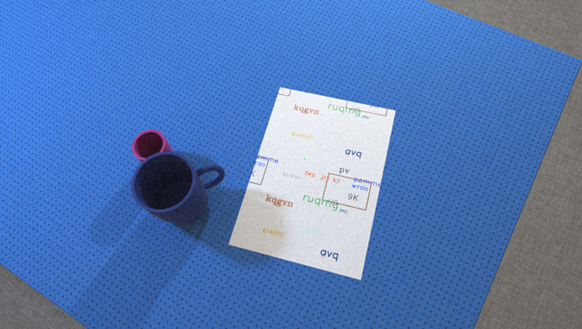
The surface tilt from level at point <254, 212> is 0°.
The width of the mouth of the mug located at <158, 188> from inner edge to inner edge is 8.4cm.
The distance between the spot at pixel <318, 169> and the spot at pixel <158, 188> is 26.0cm.
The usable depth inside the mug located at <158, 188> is 9.3cm.
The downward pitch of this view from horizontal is 67°.
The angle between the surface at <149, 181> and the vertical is 3°.
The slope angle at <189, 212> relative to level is 87°.
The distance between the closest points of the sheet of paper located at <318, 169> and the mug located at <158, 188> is 4.5cm.
